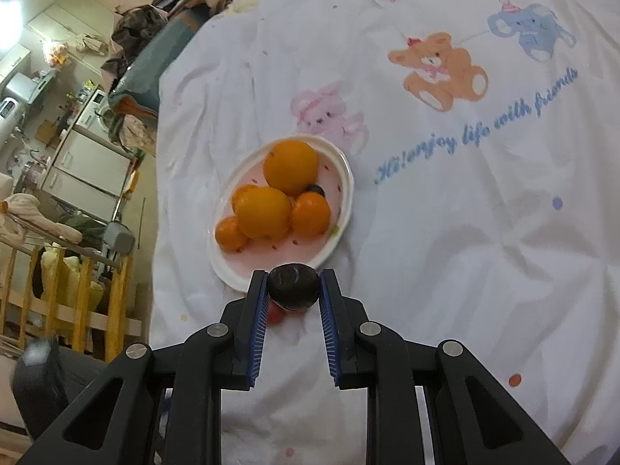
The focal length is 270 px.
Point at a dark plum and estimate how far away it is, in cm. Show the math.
Pixel: (294, 285)
Opposite edges: (293, 263), (293, 311)
Size in the image = 311 − 263 = 48 px
True size ≈ 2.2 cm
Distance = focal length × true size / size in the image = 270 × 2.2 / 48 = 12.4 cm
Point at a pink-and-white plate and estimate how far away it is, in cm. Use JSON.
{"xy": [340, 225], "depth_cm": 25.0}
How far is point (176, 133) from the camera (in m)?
0.511
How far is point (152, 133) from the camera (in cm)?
81.1
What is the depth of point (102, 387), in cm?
4.6
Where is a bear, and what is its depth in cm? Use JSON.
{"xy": [440, 70], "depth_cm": 25.4}
